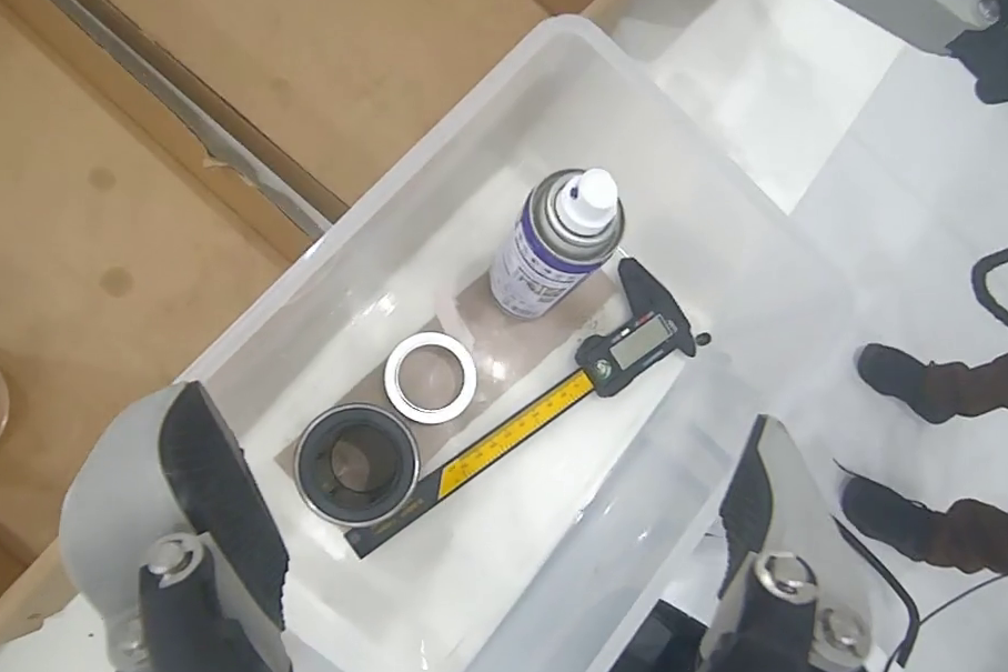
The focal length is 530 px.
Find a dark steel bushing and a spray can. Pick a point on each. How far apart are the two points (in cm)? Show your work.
Dark steel bushing: pixel (355, 464), depth ≈ 24.3 cm
Spray can: pixel (555, 247), depth ≈ 21.9 cm
Gap across the image ≈ 12.8 cm
Depth gap = 24.3 - 21.9 = 2.4 cm
Total distance = sqrt(gap across the image^2 + depth gap^2) = sqrt(12.8^2 + 2.4^2) = 13.0 cm
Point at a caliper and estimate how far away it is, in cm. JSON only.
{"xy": [514, 434], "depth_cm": 29.7}
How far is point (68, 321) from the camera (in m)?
0.267
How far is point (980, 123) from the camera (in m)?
1.367
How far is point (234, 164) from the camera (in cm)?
23.1
